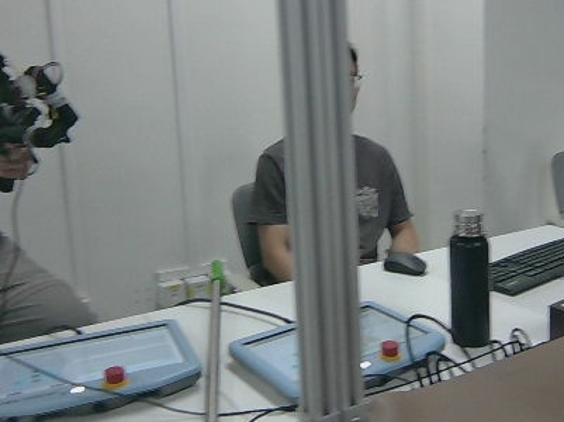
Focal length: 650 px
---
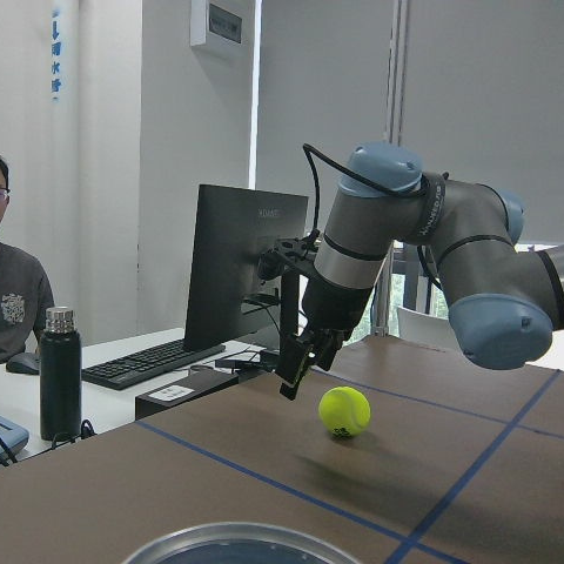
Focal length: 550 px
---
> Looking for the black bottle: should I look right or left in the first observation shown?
Right
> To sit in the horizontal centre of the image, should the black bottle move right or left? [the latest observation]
Right
